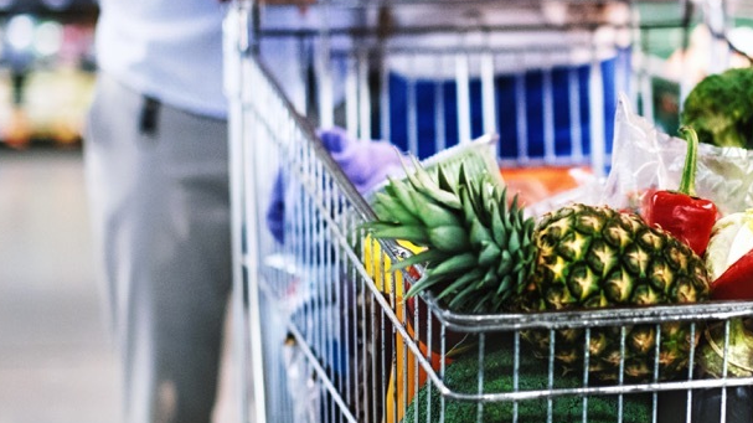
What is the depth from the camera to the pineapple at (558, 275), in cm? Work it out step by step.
Edges: (366, 229), (698, 328)
Actual size across the line of sight ≈ 25.5 cm
Apparent size = √((698 − 366)² + (328 − 229)²) = 346 px
Focal length ≈ 3070 px
Distance from the camera = focal length × actual size / apparent size = 3070 × 25.5 / 346 = 226.3 cm
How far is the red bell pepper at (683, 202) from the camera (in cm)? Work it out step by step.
Edges: (696, 131), (646, 221)
Actual size across the line of sight ≈ 8.1 cm
Apparent size = √((696 − 646)² + (221 − 131)²) = 103 px
Distance from the camera = focal length × actual size / apparent size = 3070 × 8.1 / 103 = 241.4 cm
